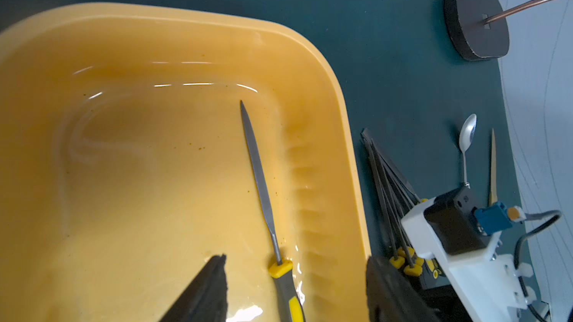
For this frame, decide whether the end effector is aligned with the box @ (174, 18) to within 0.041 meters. No
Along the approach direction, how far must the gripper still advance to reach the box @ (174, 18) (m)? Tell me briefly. 0.060 meters in the pointing direction.
